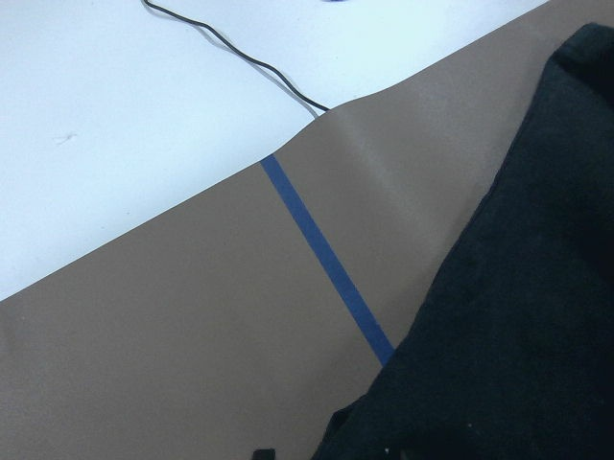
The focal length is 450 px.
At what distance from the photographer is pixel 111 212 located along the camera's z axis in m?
0.410

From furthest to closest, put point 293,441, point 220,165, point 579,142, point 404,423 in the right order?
point 220,165
point 579,142
point 293,441
point 404,423

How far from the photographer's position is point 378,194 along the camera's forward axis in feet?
0.915

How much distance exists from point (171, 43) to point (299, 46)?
0.460ft

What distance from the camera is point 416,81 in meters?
0.305

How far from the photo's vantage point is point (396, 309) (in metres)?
0.254

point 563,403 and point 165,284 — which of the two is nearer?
point 563,403

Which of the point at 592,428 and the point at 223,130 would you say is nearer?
the point at 592,428

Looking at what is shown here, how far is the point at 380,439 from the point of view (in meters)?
0.202

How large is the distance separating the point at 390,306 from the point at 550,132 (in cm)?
14.3

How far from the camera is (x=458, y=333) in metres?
0.227

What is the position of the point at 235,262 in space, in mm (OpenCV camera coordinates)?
(-44, 18, 273)

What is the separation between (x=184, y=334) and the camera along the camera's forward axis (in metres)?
0.261

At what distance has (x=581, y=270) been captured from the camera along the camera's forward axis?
23.9 centimetres

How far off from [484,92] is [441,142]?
4.8cm

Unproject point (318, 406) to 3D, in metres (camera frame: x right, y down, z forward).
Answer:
(0.006, 0.094, 0.240)

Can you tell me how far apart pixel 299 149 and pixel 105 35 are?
0.339 meters

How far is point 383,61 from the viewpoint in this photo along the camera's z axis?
0.446 m

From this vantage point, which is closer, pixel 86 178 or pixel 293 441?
pixel 293 441

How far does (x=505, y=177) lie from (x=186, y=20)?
1.287 feet

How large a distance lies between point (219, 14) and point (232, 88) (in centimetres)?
10.8

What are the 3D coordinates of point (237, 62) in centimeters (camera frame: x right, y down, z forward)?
(-7.3, -17.6, 46.3)

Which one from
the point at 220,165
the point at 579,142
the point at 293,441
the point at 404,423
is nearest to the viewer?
the point at 404,423
